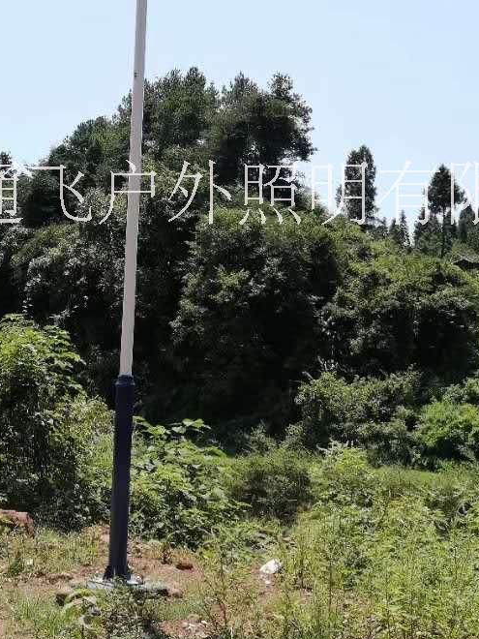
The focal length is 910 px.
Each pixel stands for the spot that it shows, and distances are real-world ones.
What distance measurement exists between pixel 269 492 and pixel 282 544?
9.82 m

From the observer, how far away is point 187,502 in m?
9.66

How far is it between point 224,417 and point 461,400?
6443 millimetres

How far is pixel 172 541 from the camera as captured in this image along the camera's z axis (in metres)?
8.76

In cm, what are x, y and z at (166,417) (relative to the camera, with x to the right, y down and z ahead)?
(-210, 275, 2664)

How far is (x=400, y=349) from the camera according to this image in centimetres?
2500

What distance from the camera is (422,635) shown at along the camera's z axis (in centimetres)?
525

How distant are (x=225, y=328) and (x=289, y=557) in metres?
18.9

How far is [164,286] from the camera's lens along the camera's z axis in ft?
88.8

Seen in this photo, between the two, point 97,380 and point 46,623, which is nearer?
point 46,623

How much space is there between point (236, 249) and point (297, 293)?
2.10 metres

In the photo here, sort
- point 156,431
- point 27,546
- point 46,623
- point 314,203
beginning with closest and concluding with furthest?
point 46,623 → point 27,546 → point 156,431 → point 314,203

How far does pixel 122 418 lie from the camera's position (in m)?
6.14

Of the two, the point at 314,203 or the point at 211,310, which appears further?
the point at 314,203

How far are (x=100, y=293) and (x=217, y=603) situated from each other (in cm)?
2206

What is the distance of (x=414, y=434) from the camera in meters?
22.2

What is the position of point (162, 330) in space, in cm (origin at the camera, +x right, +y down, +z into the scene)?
(-232, 29, 2738)

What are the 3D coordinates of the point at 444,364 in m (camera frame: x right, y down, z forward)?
(5.50, 1.15, 25.17)

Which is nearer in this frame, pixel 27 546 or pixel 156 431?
pixel 27 546

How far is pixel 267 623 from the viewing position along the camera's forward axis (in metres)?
5.96

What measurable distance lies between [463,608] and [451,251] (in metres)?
36.4

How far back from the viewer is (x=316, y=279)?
26.3 metres

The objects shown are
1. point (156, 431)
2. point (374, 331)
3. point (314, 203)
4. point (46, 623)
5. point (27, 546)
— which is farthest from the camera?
point (314, 203)
